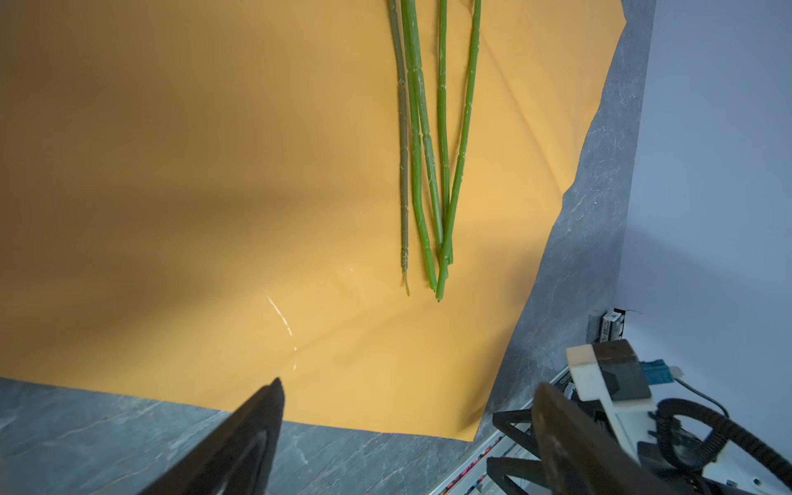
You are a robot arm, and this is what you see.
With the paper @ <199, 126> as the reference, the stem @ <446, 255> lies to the right in the picture.
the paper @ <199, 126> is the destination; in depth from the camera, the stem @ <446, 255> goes closer
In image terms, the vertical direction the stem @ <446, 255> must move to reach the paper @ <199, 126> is up.
